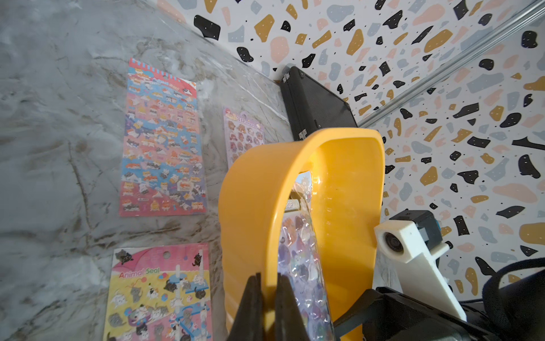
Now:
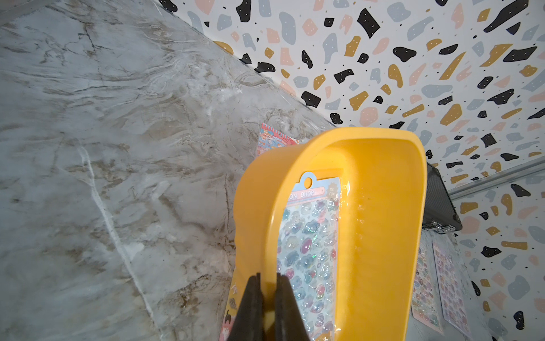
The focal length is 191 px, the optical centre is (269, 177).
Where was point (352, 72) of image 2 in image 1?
out of view
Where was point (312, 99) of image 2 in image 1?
[209, 27]
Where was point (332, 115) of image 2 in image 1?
[239, 50]
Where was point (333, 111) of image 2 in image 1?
[239, 44]
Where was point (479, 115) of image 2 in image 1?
[377, 42]
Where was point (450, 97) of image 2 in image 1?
[353, 21]
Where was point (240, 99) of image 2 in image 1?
[79, 19]
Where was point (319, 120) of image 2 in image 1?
[223, 56]
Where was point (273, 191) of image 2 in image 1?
moved
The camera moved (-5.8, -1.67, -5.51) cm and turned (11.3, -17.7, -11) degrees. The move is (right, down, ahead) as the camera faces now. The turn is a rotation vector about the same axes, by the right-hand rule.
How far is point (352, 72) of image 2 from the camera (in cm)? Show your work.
Same point in image 1: out of view, so can't triangulate
Depth by eye ≈ 46.6 cm
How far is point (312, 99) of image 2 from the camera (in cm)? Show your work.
Same point in image 1: (209, 27)
Lens distortion: small, but non-square pixels can throw off triangulation
Depth by eye ≈ 53.2 cm
